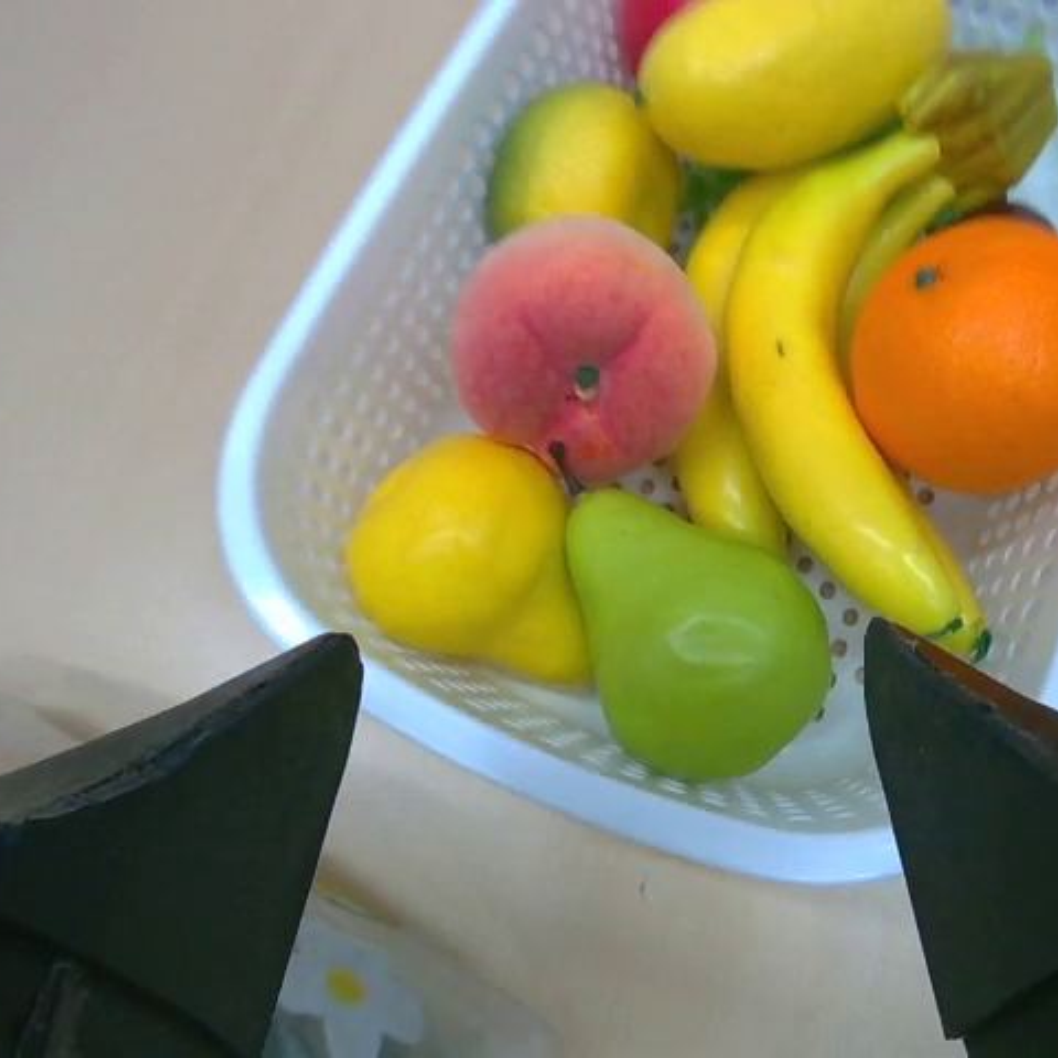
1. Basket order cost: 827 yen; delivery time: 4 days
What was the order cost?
827 yen
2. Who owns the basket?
Can't tell from the photo.
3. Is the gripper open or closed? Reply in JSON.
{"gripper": "open"}
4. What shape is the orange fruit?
Round, like a ball.
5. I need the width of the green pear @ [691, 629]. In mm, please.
Somewhere near 64 mm.
